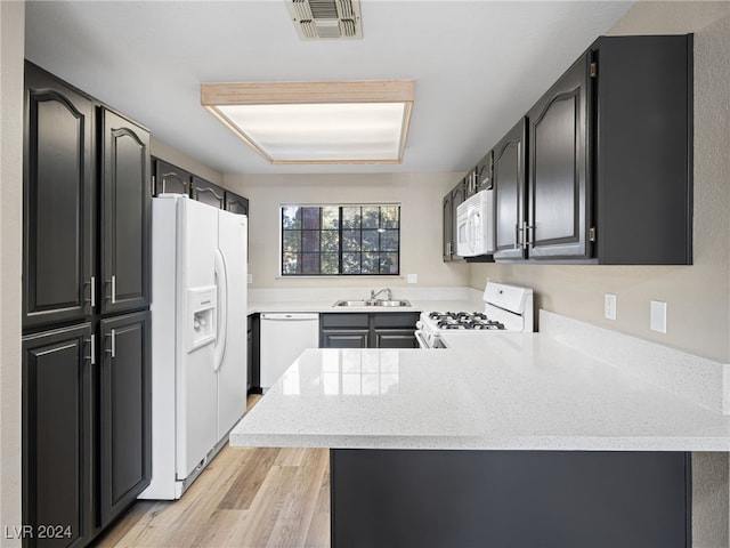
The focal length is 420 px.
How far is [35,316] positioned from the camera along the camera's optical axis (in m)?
1.51

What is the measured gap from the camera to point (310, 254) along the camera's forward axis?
4.71 meters

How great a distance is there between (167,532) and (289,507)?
0.61m

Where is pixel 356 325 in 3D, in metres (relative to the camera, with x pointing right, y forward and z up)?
(-0.08, 3.94, -0.49)

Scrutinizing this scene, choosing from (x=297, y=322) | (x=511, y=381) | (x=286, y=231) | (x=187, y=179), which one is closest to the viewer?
(x=511, y=381)

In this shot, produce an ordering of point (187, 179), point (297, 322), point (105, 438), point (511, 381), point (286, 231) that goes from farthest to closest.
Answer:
point (286, 231), point (297, 322), point (187, 179), point (105, 438), point (511, 381)

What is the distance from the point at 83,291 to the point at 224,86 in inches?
50.7

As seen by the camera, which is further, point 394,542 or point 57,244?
point 57,244

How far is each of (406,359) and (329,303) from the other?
267 centimetres

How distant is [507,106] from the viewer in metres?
2.65

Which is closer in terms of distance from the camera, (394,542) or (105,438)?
(394,542)

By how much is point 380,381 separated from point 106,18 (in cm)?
184

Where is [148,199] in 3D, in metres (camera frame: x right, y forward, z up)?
(-1.18, 2.27, 0.41)

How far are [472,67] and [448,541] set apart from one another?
81.0 inches

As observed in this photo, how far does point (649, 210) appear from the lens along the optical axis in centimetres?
128

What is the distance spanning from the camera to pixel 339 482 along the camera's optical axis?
1174 millimetres

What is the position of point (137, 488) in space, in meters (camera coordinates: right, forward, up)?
(-1.18, 2.17, -1.11)

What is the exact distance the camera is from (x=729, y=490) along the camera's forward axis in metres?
1.20

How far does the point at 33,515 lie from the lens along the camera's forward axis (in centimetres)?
151

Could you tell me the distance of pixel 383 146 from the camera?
3.38 metres

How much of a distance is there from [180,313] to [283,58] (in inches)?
56.6

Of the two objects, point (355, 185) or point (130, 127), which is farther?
point (355, 185)

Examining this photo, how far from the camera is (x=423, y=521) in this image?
118cm
